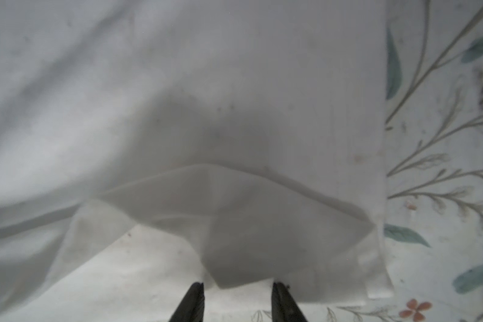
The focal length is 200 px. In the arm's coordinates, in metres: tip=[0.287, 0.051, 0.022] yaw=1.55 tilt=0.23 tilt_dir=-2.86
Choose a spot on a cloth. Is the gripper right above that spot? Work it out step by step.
Cloth: pixel (170, 135)
Where the gripper would land: (237, 281)
Offset right in the image ≈ -0.028 m
Offset up in the image ≈ 0.067 m
Image right, in the arm's axes = (cos(yaw), sin(yaw)) = (cos(1.55), sin(1.55)) = (0.021, 1.000)
Image up, in the arm's axes = (-sin(yaw), cos(yaw)) = (-1.000, 0.021)
Move = offset right * image right + offset up * image up = -0.028 * (0.021, 1.000) + 0.067 * (-1.000, 0.021) = (-0.068, -0.027) m
Goal = tip + move = (0.287, 0.051) + (-0.068, -0.027) = (0.219, 0.024) m
Length of the move = sqrt((-0.068)^2 + (-0.027)^2) = 0.073 m
Lined up (within 0.02 m)? 0.073 >= 0.02, so no
